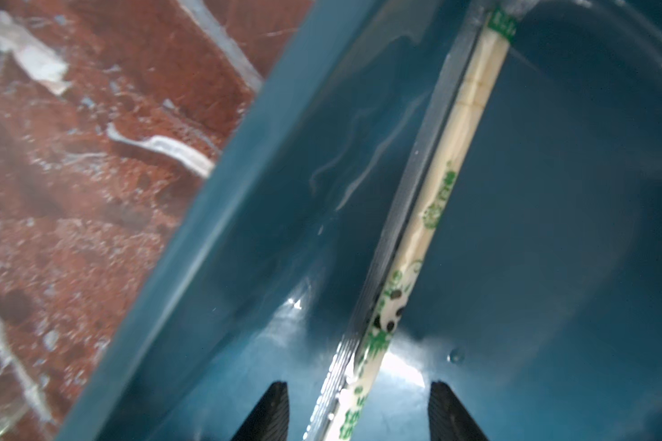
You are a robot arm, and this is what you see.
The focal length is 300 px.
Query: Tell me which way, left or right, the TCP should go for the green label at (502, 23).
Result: Right
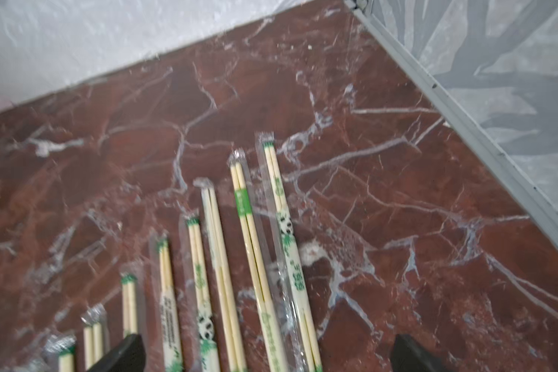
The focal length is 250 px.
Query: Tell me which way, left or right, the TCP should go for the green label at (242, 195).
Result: Left
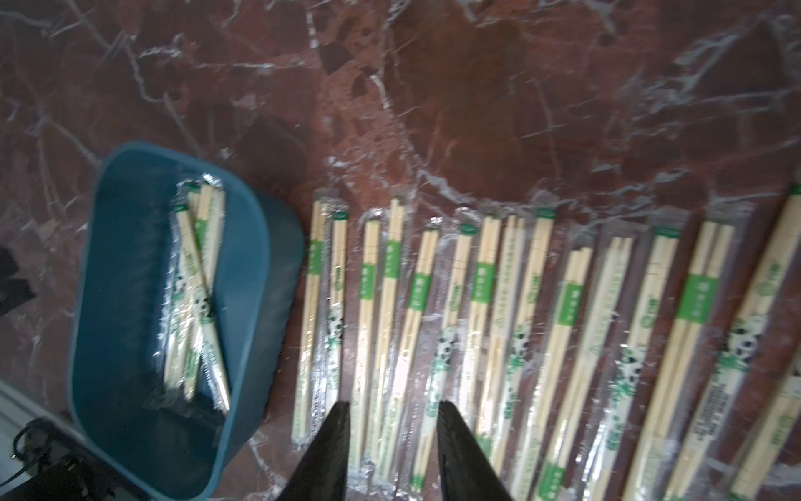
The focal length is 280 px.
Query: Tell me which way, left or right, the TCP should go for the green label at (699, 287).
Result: Right
